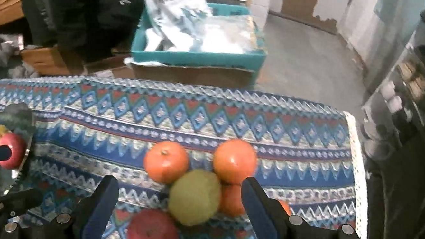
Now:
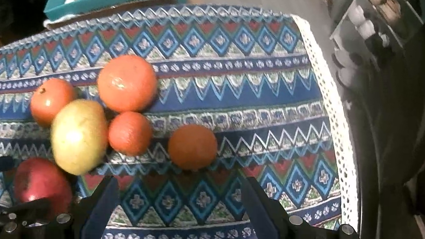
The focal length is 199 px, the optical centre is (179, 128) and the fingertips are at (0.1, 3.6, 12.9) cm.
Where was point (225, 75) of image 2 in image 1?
[295, 161]
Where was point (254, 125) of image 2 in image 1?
[310, 201]
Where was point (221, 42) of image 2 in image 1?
[296, 133]
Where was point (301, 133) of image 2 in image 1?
[337, 209]
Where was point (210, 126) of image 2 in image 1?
[283, 199]
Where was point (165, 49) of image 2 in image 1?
[256, 132]
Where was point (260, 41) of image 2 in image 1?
[321, 135]
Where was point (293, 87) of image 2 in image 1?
[337, 175]
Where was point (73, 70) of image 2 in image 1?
[177, 131]
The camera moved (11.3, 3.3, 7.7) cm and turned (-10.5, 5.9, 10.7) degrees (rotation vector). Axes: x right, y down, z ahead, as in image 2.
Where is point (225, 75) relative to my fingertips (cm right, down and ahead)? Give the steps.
Same point in image 1: (295, 161)
Lens distortion: too large to triangulate
Estimated depth ≈ 24.4 cm
Right of the camera ≈ 5.9 cm
Down from the camera ≈ -6.8 cm
Offset = (right, down, depth) - fingertips = (5.9, -6.8, 24.4) - (0.1, 3.6, 12.9) = (5.8, -10.4, 11.5) cm
Would the fingertips close on that exact spot? no
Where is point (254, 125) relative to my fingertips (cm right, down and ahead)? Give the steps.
Same point in image 1: (310, 201)
Lens distortion: too large to triangulate
Estimated depth ≈ 21.7 cm
Right of the camera ≈ 8.7 cm
Down from the camera ≈ -0.4 cm
Offset = (right, down, depth) - fingertips = (8.7, -0.4, 21.7) - (0.1, 3.6, 12.9) = (8.6, -4.0, 8.8) cm
Would the fingertips close on that exact spot? no
